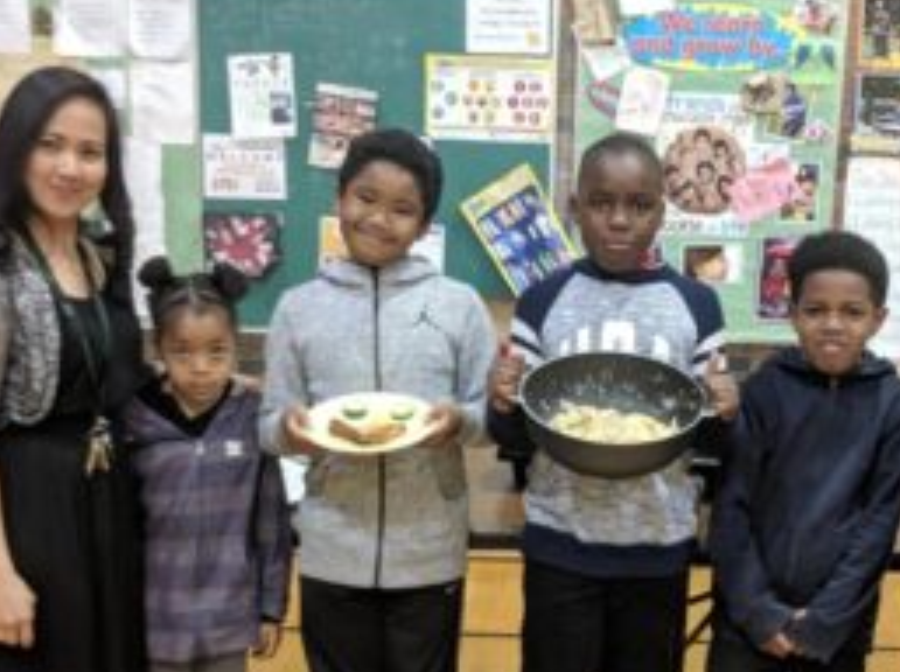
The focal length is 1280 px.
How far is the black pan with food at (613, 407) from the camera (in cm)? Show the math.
Opposite edges: (519, 403), (709, 403)
Actual span ≈ 32.4 cm
Span in the image = 709 - 519 = 190 px
Depth = focal length · actual span / span in the image = 1280 · 32.4 / 190 = 218.3 cm
